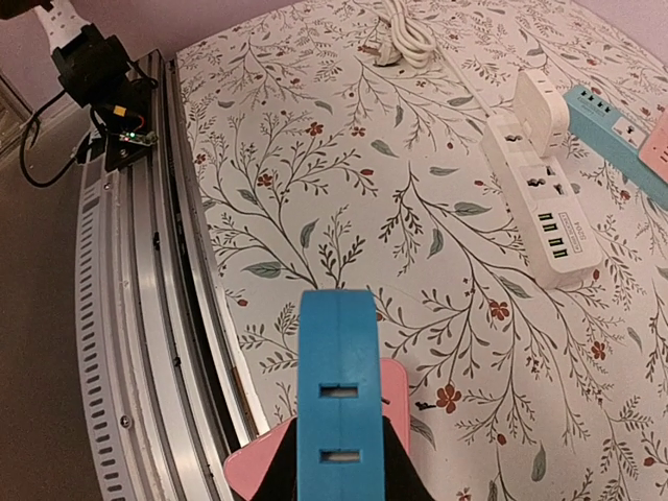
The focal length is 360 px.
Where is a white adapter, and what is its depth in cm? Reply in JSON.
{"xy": [539, 104], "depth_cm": 22.6}
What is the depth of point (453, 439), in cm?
20.2
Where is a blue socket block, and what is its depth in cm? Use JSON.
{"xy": [339, 423], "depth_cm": 6.1}
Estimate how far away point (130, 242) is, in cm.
32.6
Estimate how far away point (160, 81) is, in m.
0.472
